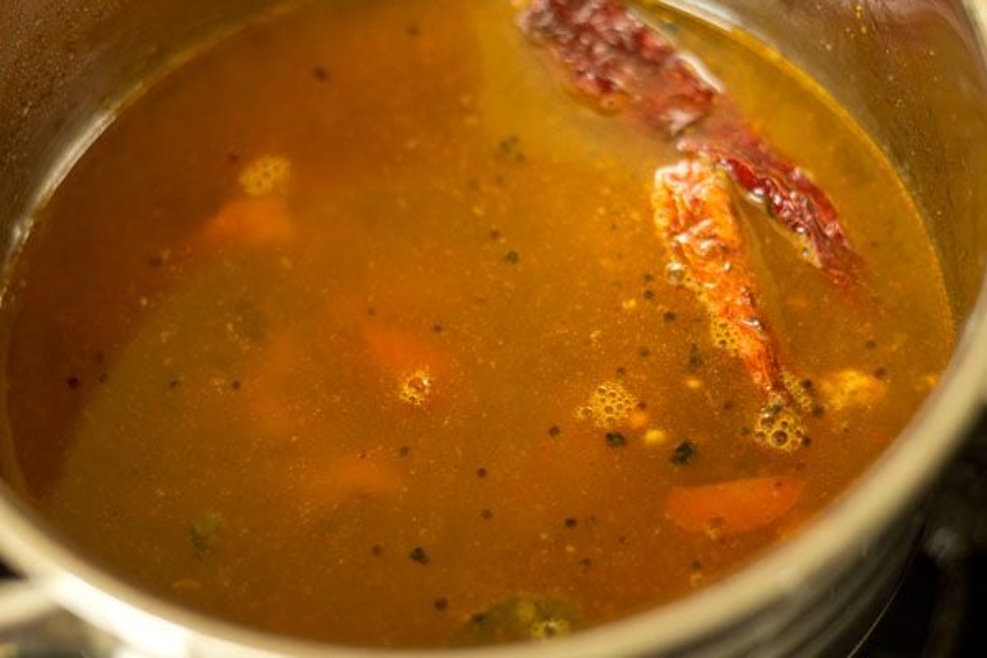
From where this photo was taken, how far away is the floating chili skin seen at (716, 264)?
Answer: approx. 42.6 cm
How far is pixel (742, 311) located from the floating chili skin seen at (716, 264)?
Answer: approx. 1.2 cm
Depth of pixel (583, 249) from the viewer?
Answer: approx. 43.2 cm
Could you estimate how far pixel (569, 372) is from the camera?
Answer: approx. 41.4 cm
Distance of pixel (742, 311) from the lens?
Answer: approx. 41.9 cm
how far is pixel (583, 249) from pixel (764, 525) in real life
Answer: approx. 7.2 cm
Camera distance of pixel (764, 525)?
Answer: approx. 39.3 cm
